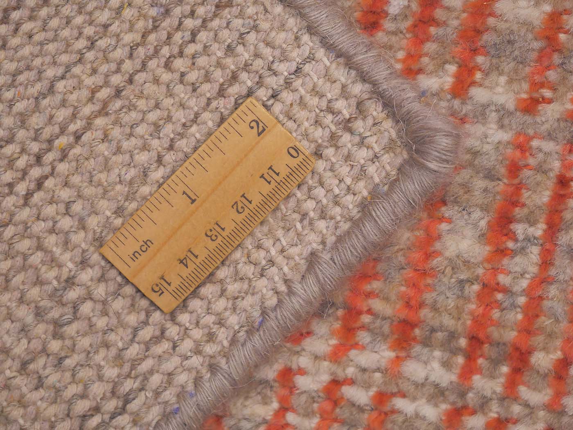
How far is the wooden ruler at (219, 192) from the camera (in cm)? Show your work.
Edges: (285, 128), (132, 284)
True size ~ 5.7 cm
Size in pixels = sqrt((285 - 132)**2 + (284 - 128)**2) = 219 px
Focal length ~ 1980 px
Distance from the camera = focal length * true size / size in pixels = 1980 * 5.7 / 219 = 51.5 cm
